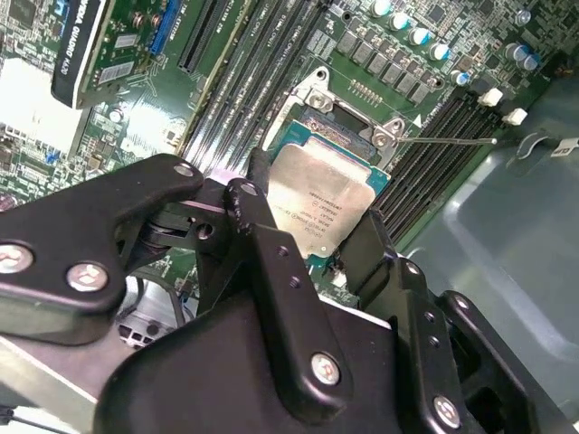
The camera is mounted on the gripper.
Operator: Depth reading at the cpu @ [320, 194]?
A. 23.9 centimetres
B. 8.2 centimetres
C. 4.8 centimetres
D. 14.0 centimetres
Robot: D
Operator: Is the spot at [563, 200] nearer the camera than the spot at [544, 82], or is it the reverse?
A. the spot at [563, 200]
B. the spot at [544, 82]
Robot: A
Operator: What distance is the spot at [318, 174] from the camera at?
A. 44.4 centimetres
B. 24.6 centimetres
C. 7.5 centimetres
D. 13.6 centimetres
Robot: D
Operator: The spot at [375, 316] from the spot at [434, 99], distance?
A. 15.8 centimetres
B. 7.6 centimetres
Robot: A
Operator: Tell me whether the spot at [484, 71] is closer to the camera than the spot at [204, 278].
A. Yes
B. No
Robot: B
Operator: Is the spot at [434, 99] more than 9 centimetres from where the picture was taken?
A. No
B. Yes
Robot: B
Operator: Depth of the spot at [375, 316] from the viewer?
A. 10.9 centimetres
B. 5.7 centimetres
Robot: A
